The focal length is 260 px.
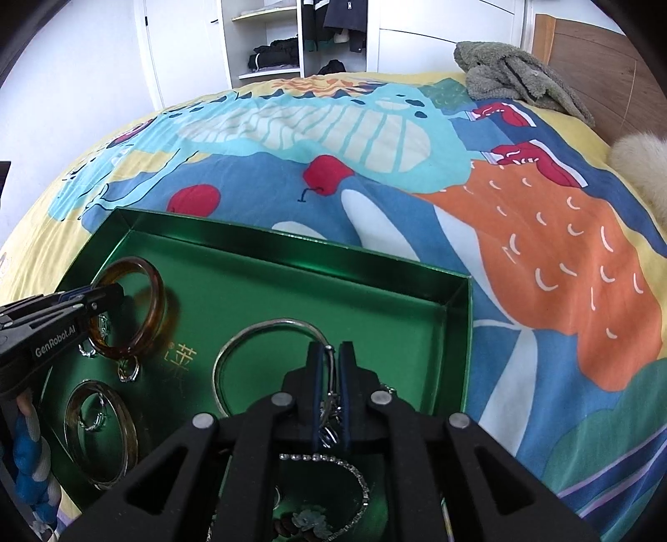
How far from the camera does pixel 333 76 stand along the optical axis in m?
0.635

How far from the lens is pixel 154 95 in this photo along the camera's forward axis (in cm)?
140.0

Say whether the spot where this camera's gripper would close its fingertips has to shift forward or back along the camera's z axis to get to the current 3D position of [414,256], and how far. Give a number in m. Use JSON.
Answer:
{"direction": "forward", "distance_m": 0.026}

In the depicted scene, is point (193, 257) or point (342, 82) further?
point (342, 82)

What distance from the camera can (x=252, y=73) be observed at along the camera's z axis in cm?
101.1

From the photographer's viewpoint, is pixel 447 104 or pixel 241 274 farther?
pixel 447 104

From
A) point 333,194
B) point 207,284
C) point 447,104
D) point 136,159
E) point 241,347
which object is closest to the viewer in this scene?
point 241,347

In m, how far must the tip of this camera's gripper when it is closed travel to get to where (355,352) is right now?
0.014

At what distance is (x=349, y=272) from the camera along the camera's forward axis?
15.1 centimetres

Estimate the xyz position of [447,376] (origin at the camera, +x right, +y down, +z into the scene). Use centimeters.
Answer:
(5.9, 4.8, 11.3)

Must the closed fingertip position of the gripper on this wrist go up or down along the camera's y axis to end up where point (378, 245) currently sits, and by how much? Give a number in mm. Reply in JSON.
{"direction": "up", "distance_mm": 59}

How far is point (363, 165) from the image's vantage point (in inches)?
8.97

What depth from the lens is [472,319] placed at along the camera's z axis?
0.362ft

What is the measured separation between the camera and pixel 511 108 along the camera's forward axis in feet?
0.929

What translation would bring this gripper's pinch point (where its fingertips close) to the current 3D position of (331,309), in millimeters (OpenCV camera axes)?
(0, -20, 21)

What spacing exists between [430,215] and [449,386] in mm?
118

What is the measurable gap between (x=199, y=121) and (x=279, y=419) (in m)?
0.537

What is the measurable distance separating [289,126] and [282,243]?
0.762 feet

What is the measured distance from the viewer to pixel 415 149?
0.852 feet

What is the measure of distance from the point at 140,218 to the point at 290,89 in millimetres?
519

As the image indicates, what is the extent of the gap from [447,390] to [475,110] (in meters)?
0.474

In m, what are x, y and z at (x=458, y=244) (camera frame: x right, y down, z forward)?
(0.086, -0.024, 0.156)

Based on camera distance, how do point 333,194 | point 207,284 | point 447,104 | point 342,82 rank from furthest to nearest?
point 342,82, point 447,104, point 333,194, point 207,284

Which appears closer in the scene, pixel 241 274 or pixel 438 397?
pixel 438 397

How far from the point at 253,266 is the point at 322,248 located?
0.177 feet

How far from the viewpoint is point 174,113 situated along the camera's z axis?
1.623ft

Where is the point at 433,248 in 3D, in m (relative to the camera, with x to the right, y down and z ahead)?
(0.067, -0.021, 0.156)
